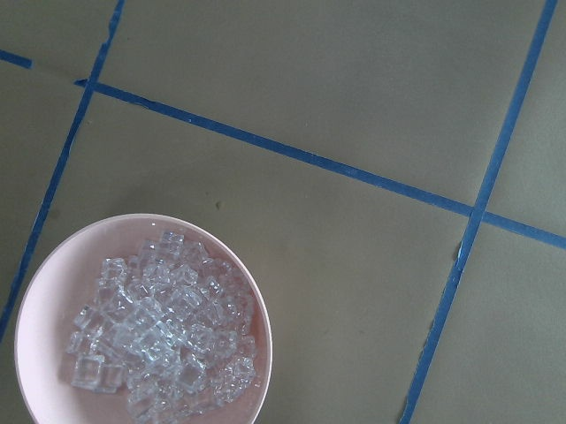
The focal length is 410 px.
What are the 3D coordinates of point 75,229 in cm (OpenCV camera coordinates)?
(-21.3, 1.9, 41.7)

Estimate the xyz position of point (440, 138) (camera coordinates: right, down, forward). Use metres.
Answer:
(0.147, -0.068, 0.384)

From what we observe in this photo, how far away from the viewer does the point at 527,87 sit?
0.378 metres

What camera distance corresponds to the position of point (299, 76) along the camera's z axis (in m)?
0.401

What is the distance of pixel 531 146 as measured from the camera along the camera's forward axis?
0.375 meters

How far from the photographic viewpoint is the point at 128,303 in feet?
1.189

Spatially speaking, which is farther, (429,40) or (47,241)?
(47,241)

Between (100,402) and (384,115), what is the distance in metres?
0.367

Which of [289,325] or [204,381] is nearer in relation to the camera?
[204,381]

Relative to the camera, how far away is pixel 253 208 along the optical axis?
0.400 m

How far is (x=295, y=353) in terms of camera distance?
1.275ft

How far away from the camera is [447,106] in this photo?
384mm

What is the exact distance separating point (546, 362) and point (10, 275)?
1.730ft

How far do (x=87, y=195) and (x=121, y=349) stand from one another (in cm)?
16.0

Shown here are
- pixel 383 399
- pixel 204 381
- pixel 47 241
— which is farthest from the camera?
pixel 47 241

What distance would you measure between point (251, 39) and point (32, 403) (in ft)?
1.217

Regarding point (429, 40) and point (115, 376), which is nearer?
point (115, 376)

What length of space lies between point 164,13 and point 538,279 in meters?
0.443

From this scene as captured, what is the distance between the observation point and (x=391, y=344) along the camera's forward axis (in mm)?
379

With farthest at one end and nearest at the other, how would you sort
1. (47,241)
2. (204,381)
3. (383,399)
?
(47,241), (383,399), (204,381)

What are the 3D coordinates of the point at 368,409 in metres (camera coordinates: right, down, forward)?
(0.078, 0.185, 0.379)

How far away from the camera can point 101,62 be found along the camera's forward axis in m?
0.423

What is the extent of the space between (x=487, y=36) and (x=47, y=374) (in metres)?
0.492
